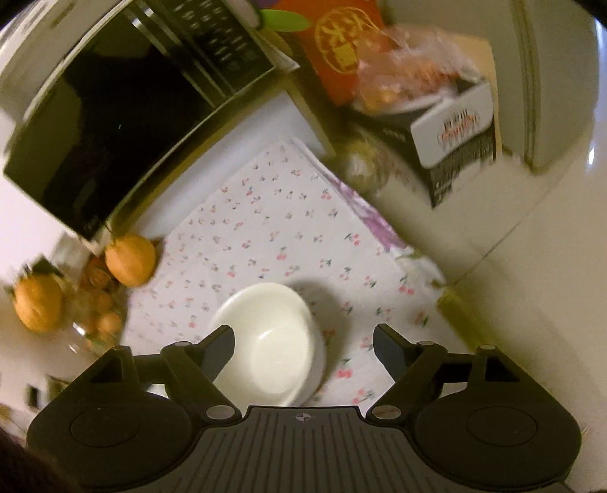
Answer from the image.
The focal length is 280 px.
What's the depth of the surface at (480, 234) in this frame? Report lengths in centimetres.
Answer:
I'd estimate 50.4 centimetres.
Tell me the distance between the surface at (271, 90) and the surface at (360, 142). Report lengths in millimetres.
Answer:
Around 311 millimetres.
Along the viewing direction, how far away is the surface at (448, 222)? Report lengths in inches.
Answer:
22.0 inches from the camera.
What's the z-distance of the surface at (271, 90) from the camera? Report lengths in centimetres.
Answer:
I'd estimate 40.9 centimetres.
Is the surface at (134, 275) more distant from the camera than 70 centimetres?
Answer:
No.
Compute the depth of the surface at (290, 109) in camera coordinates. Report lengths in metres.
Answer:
Looks like 0.446 metres.
